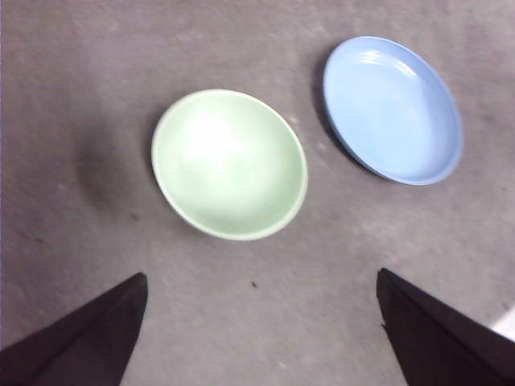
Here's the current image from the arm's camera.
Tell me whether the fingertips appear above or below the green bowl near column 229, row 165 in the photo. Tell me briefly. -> In the photo, the fingertips are below the green bowl near column 229, row 165.
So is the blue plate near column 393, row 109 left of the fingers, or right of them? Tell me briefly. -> Confirmed: right.
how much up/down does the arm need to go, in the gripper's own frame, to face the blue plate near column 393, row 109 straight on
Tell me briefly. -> Should be 0.6cm up.
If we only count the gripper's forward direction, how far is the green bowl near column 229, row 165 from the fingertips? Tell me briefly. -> It's 24.6cm.
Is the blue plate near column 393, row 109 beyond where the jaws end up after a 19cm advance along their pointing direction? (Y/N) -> Y.
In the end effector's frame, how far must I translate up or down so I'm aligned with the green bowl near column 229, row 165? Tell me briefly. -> The gripper should go 3.0cm down.
